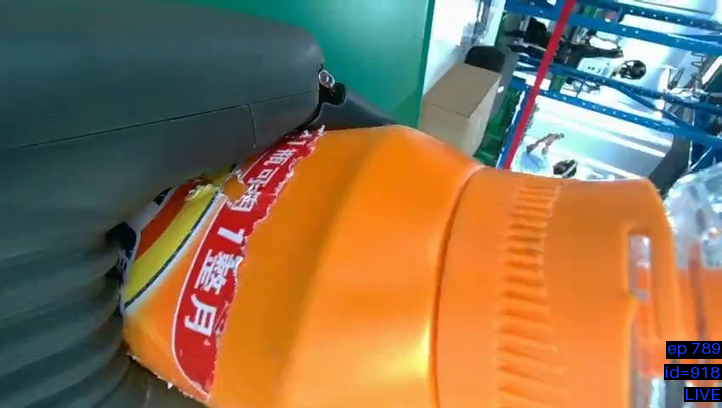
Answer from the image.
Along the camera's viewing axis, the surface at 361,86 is 563 mm out.
